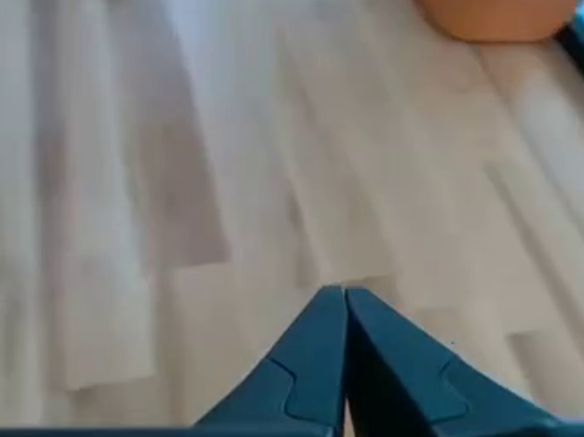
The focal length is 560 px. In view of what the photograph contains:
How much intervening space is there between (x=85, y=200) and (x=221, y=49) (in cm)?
14.0

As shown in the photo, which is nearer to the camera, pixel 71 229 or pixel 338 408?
pixel 338 408

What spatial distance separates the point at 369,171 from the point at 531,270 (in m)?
0.110

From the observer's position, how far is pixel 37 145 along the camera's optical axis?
0.922 ft

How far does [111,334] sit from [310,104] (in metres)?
0.186

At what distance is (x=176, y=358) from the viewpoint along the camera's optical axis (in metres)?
0.241

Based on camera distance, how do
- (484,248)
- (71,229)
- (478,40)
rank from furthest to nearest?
(478,40) → (484,248) → (71,229)

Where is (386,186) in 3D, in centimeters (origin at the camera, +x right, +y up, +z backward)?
(5.6, 1.9, -32.8)

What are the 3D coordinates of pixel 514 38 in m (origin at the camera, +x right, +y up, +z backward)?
(0.175, 0.142, -0.436)

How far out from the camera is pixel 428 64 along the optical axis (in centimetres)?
40.3

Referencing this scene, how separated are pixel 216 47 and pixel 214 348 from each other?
197 millimetres

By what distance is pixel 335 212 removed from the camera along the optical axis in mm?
308

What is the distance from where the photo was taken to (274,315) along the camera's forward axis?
0.265 metres

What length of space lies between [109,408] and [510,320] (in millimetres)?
206

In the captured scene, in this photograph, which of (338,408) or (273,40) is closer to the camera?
(338,408)

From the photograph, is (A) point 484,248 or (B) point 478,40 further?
(B) point 478,40

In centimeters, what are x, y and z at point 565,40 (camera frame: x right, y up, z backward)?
(22.6, 14.7, -45.5)

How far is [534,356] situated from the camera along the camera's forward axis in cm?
29.0

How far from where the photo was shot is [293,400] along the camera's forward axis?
6.4 centimetres

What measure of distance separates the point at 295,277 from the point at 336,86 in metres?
0.146

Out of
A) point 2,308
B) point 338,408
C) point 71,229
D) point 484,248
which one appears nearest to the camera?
point 338,408

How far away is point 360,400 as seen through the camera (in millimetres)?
88

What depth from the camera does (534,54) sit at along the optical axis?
44.6cm
